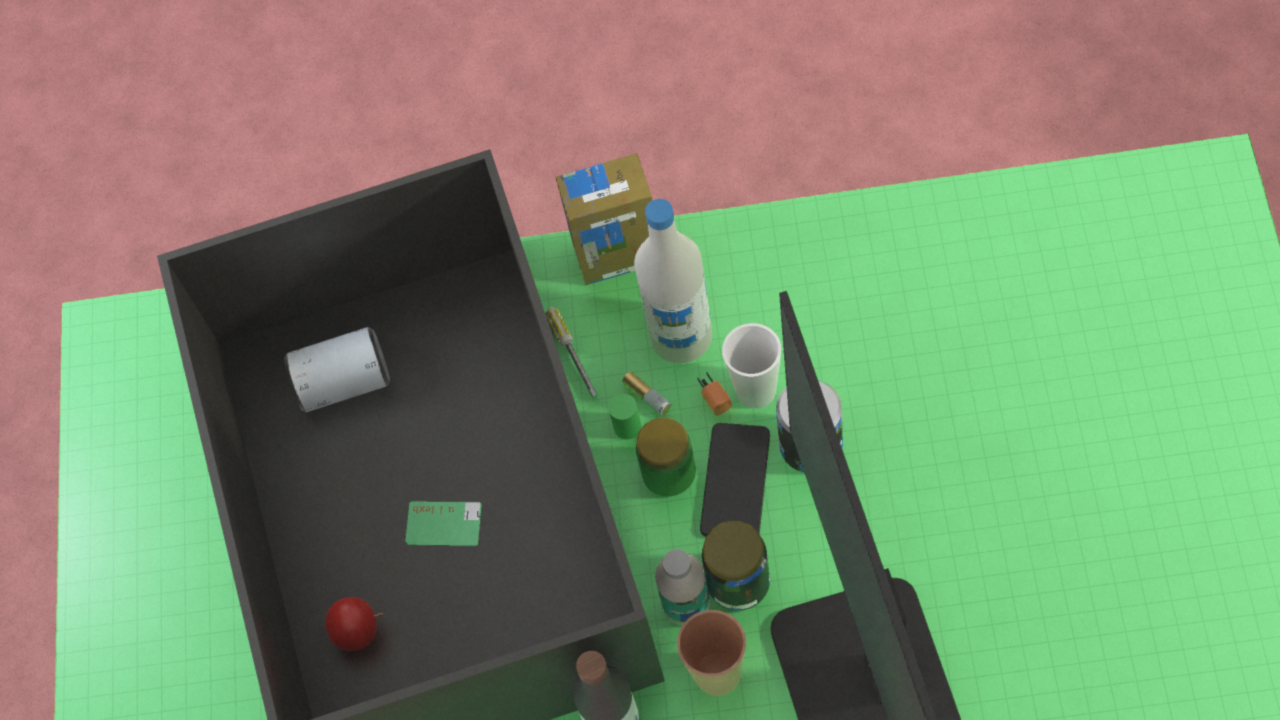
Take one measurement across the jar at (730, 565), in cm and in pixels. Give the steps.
Real span: about 7.0 cm
Edges: (704, 569), (767, 561)
Span in pixels = sqrt((767 - 704)^2 + (569 - 561)^2) = 64 px
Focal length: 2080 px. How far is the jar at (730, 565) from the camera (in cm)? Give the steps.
Distance from the camera = focal length * real span / span in pixels = 2080 * 7.0 / 64 = 227.5 cm
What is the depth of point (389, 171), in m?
3.443
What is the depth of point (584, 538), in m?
2.408
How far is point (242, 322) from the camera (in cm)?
253.9
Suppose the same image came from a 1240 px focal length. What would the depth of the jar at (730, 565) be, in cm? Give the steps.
Distance from the camera = focal length * real span / span in pixels = 1240 * 7.0 / 64 = 135.6 cm
